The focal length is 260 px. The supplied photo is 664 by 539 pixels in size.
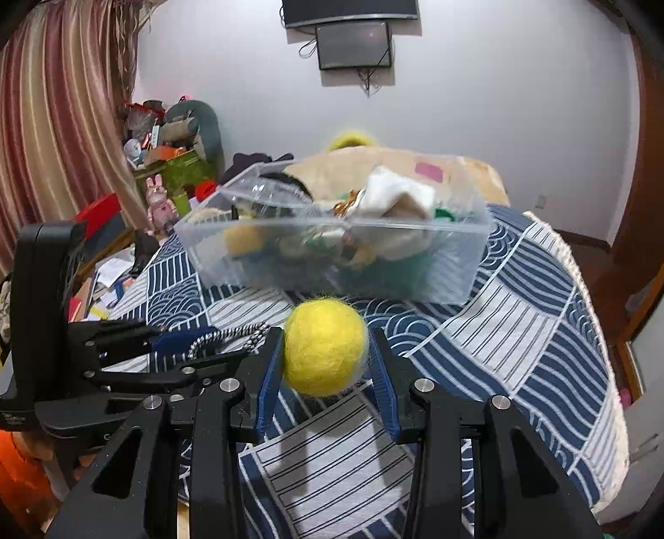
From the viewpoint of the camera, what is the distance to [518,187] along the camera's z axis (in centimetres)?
129.5

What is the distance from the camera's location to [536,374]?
4.87 inches

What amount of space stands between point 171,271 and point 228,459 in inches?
12.16

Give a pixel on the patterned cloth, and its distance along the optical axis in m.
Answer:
[522, 310], 0.164 m

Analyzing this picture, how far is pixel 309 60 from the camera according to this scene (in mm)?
1143

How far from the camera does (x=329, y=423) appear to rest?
0.133m

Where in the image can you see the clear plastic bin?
(459,263)

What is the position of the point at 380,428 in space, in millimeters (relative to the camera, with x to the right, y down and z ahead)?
(27, 88, 125)

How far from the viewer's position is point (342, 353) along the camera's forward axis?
0.101 meters

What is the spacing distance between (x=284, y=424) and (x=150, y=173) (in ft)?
5.585

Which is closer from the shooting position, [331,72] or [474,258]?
[474,258]

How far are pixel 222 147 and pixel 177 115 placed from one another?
42.6 centimetres

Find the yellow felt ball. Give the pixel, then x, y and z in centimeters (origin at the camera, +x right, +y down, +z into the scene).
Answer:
(325, 346), at (-0.2, 3.1, 10.2)

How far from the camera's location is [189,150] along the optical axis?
1378mm

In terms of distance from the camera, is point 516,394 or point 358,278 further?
point 358,278

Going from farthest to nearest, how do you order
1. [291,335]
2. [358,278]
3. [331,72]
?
1. [331,72]
2. [358,278]
3. [291,335]

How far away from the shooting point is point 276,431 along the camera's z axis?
0.133 metres

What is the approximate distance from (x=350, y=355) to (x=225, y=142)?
1.877 meters

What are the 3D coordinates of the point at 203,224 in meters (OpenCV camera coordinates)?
(-0.105, -0.037, 0.196)

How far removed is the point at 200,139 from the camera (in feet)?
4.530
